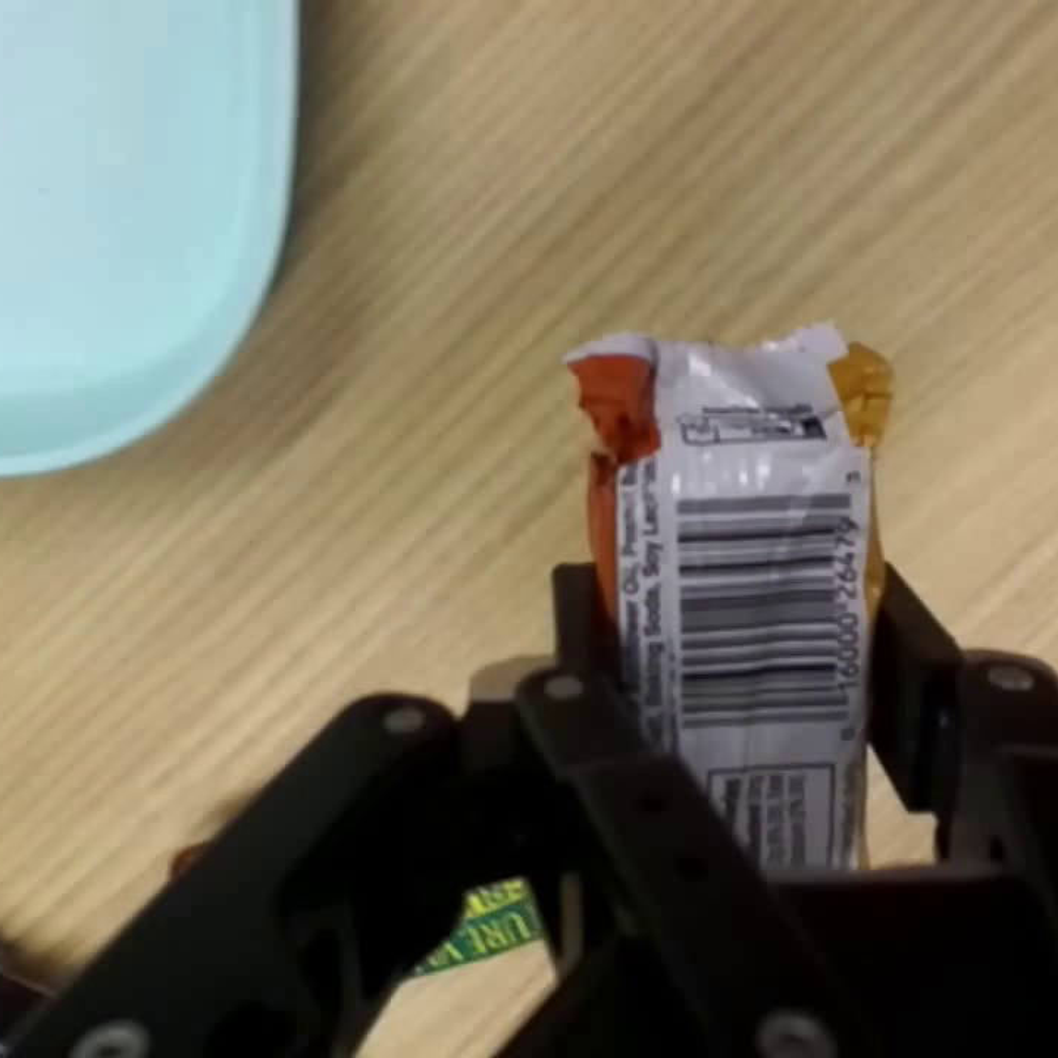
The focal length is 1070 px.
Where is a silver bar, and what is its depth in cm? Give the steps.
Location: (756, 441)
Opposite edges: (606, 608), (877, 594)
Size in pixels = √((877 − 606)² + (608 − 594)²) = 271 px
True size ≈ 3.6 cm
Depth = focal length × true size ÷ size in pixels = 1070 × 3.6 ÷ 271 = 14.2 cm
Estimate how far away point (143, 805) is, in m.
0.260
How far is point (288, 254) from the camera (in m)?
0.236
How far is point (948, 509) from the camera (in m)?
0.245
